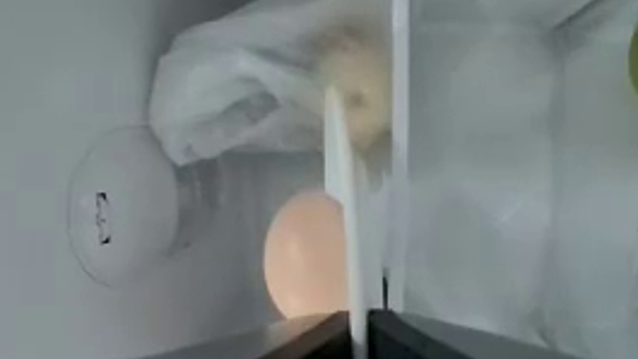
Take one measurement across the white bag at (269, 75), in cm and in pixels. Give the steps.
Actual size ≈ 12.3 cm
Edges: (262, 0), (276, 149)
Size in the image = sqrt((276 - 262)^2 + (149 - 0)^2) = 150 px
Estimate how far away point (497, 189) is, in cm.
44.0
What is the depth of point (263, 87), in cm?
27.6
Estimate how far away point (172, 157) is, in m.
0.267
